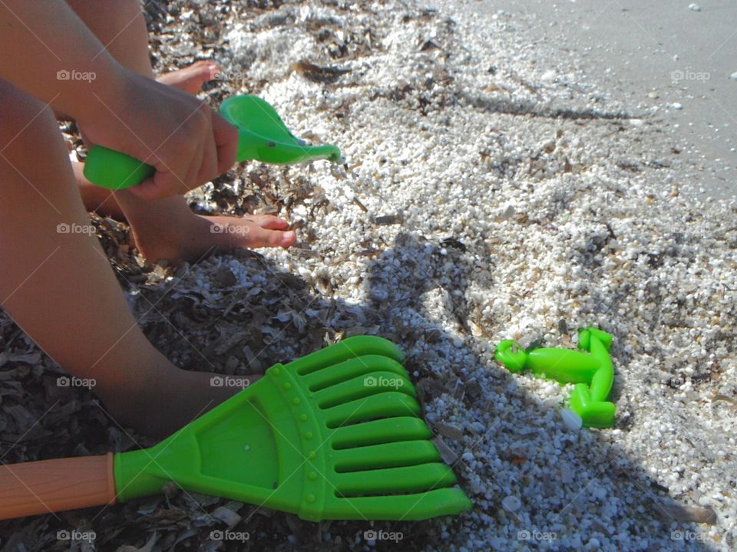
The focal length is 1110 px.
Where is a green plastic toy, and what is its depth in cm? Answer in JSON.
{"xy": [250, 146], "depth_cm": 89.9}
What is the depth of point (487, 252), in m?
1.124
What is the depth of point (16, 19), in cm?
70.7
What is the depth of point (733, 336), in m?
1.052
